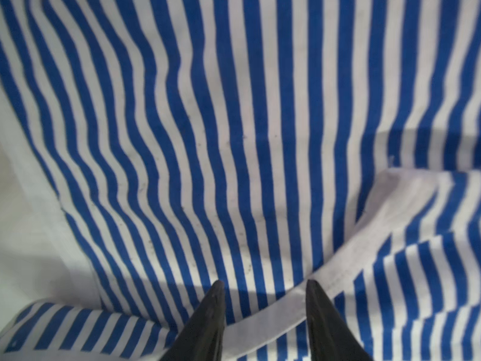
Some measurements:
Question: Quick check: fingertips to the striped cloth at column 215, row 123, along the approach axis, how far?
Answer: 0.021 meters

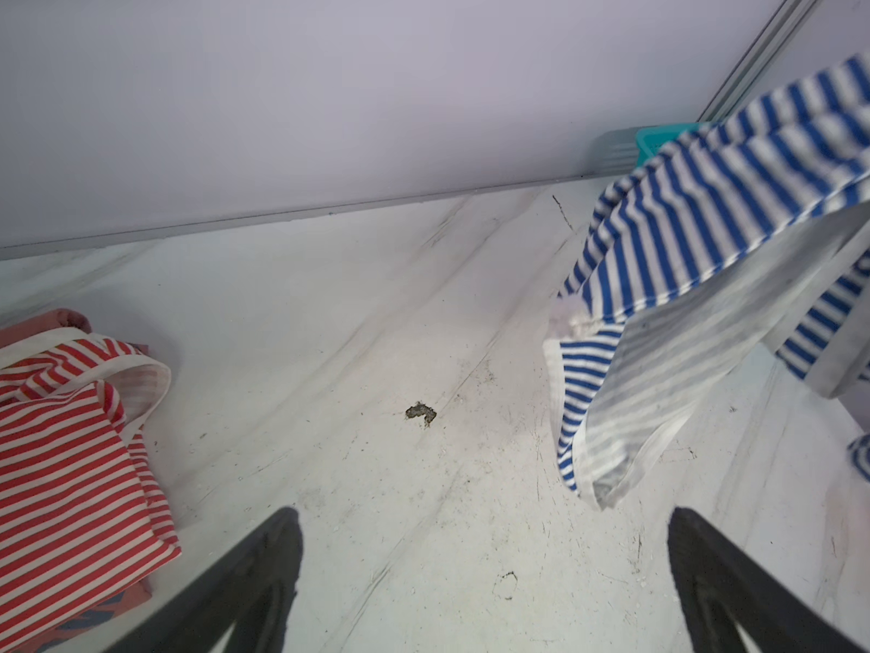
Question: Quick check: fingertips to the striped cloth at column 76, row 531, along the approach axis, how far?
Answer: 0.099 meters

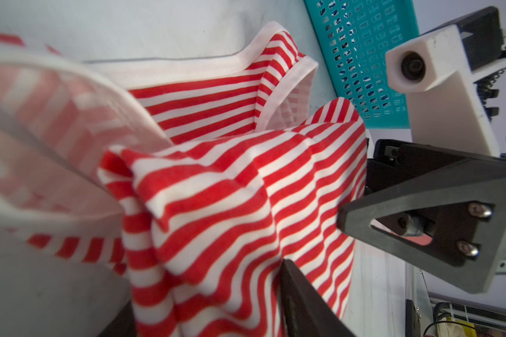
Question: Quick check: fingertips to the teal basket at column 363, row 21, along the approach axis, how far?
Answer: 0.235 meters

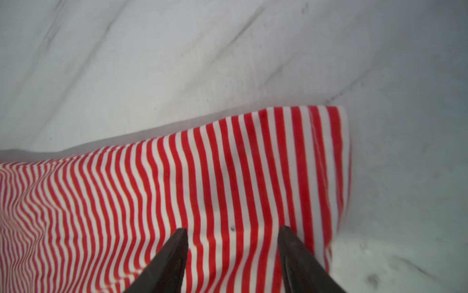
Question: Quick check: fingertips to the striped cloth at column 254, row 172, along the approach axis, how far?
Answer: 0.023 meters

